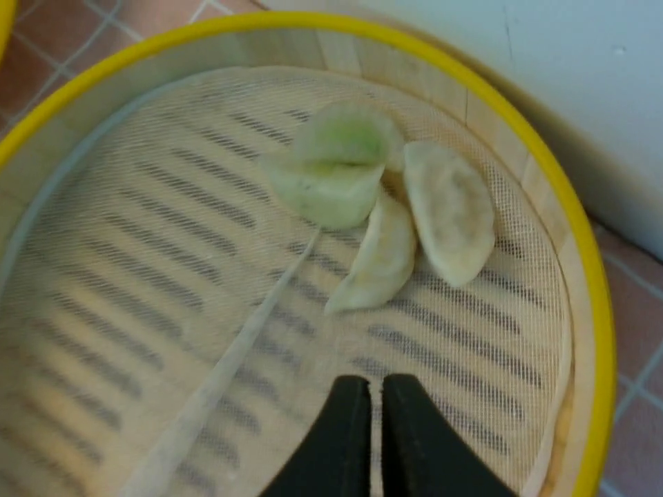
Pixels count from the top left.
(1) Judging from the image, how far is the point at column 507, row 71 from the dumplings at pixel column 381, row 262? Measure in millimeters. Just the number.
Solution: 88
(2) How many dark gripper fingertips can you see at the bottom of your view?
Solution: Two
(3) Give the depth of the dumplings at pixel column 381, row 262 relative to the camera. Measure in millimeters. Just the number.
Solution: 248
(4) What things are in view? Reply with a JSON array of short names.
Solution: ["yellow-rimmed container", "pale dumpling-like pieces", "tiled floor", "white surface", "black gripper fingers"]
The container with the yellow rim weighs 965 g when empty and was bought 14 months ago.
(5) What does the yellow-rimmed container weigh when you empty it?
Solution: 965 g
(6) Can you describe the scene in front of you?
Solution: I'm looking down into a round, pale container with a yellow rim, which holds a small cluster of pale, dumpling-like pieces. It sits on a brownish-red tiled floor next to a white surface. The dark tips of my gripper show at the bottom of the view.
(7) how far is it the point at column 330, row 175 to the point at column 38, row 152
Measure in millimeters. Just the number.
Solution: 122
